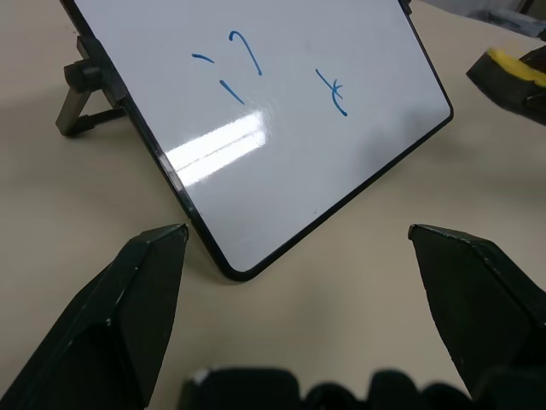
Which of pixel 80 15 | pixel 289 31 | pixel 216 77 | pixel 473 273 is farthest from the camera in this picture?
pixel 289 31

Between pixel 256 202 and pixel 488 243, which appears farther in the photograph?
pixel 256 202

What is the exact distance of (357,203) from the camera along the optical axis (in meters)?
0.235

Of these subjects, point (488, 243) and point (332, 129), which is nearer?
point (488, 243)

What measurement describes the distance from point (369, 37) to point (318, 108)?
99 millimetres

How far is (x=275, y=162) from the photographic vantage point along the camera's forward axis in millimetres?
202

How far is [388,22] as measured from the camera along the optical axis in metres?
0.293

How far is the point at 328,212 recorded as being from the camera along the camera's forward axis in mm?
215

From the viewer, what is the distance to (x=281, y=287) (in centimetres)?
18.3

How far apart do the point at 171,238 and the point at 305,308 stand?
10.7 cm

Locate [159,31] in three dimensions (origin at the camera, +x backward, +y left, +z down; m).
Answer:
(-0.177, 0.060, -0.094)

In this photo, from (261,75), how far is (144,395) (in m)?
0.185

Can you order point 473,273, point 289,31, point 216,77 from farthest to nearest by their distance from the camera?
point 289,31, point 216,77, point 473,273

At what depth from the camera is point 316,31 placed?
0.791 ft

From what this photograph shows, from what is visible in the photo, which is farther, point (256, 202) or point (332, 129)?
point (332, 129)

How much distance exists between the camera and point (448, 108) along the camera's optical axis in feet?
1.046

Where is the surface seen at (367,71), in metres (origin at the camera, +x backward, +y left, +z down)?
(-0.263, -0.074, -0.107)

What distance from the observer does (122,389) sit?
0.065 meters

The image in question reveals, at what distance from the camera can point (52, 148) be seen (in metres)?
0.229

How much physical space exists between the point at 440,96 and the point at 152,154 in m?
0.276

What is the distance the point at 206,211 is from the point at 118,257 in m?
0.102

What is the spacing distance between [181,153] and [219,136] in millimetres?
25

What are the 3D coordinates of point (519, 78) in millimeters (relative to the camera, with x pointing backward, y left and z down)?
(-187, -139, -73)
